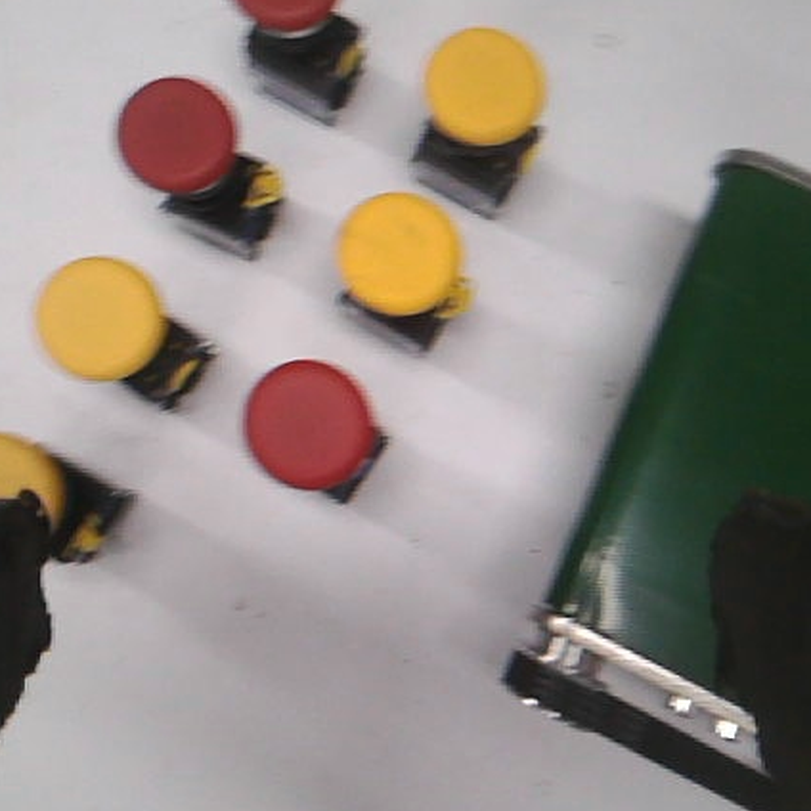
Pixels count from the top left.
<question>sideways and vertical correction to aim the gripper at the red button at (178,129)? [centimetres]</question>
<answer>6.1 left / 3.4 up</answer>
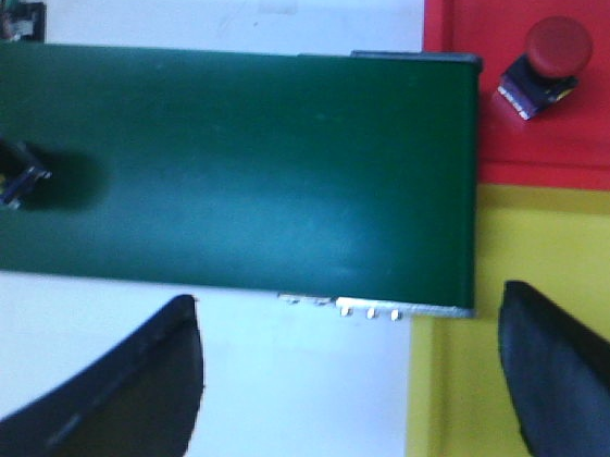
<question>sideways and vertical correction to aim the gripper at the red button? [centimetres]</question>
<answer>12.3 right / 3.9 up</answer>
